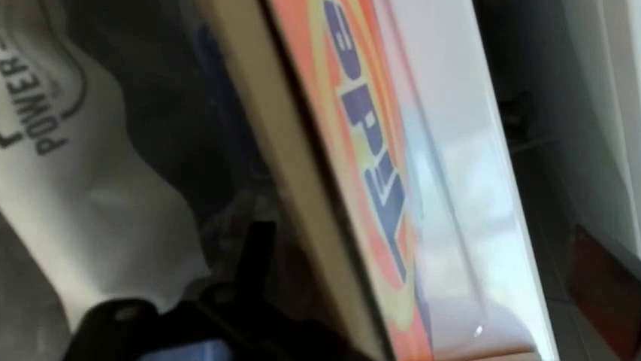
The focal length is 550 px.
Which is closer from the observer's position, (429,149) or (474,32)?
(474,32)

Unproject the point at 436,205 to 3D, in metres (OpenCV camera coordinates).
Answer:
(0.068, 0.015, 0.322)

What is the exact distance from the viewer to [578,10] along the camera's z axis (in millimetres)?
297

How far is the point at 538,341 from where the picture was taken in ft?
1.186

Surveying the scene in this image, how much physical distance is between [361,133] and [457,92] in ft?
0.445

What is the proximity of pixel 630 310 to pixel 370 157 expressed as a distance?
0.278 ft

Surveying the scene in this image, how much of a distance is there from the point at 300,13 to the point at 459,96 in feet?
0.603

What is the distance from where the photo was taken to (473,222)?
1.066 ft

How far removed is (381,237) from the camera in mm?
171

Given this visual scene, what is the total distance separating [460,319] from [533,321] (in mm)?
46

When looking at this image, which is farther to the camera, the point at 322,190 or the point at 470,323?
the point at 470,323

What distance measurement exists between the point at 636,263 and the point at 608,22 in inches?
7.18

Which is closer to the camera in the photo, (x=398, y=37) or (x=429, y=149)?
(x=398, y=37)

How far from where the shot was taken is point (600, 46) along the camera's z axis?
0.935ft

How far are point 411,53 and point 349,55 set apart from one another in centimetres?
11.3

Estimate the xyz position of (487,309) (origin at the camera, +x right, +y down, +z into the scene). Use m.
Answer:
(0.107, 0.083, 0.355)

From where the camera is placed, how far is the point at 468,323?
1.189 feet

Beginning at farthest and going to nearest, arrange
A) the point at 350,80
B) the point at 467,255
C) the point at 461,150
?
the point at 467,255, the point at 461,150, the point at 350,80

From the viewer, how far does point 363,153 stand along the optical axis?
167mm

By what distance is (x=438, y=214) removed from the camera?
0.325 meters

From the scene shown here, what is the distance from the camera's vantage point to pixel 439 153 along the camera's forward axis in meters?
0.306

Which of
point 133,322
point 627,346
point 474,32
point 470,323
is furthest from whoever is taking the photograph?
point 470,323

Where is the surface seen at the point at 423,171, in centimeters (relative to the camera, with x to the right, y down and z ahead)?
(5.8, -0.5, 31.3)
